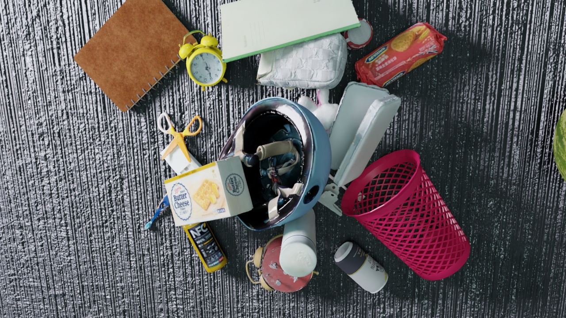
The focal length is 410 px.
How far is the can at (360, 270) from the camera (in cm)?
90.3
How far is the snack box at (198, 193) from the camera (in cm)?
80.0
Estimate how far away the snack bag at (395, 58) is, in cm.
79.9
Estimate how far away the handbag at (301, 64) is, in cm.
78.3
